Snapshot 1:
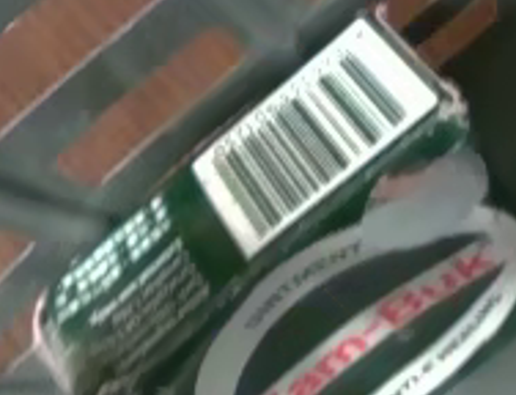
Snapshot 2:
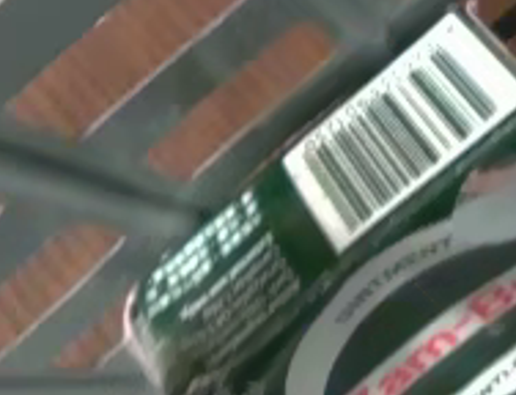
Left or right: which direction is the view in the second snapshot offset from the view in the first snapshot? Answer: left
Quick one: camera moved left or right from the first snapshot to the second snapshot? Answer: left
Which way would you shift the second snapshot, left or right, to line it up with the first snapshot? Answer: left
